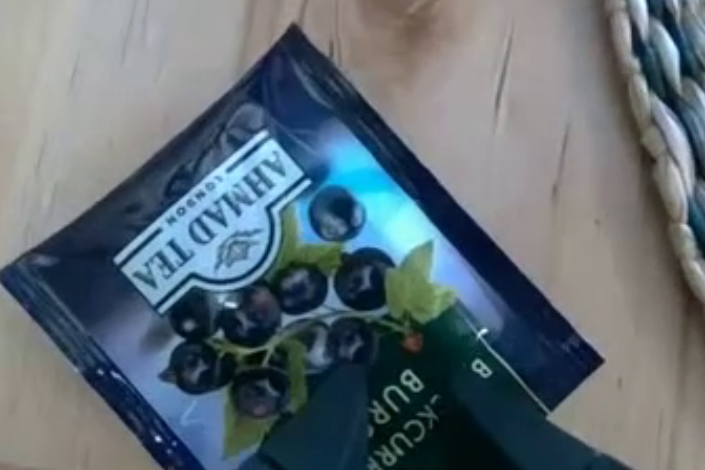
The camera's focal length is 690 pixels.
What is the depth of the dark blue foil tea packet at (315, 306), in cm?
9.9
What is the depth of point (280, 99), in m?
0.102
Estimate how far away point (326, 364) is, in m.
0.097
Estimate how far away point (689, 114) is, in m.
0.100
